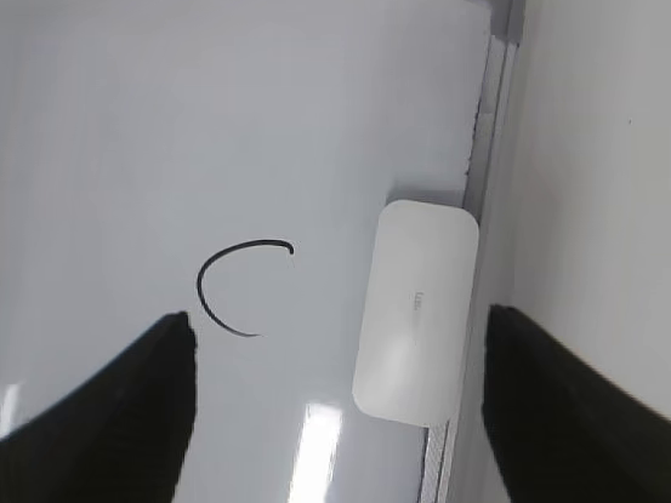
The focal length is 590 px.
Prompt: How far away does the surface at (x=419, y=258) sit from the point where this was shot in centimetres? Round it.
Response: 39

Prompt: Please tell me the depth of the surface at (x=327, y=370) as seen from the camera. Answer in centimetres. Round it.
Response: 39

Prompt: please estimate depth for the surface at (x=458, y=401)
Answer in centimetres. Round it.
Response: 39

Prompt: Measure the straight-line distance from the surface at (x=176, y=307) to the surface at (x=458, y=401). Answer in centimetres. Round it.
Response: 20

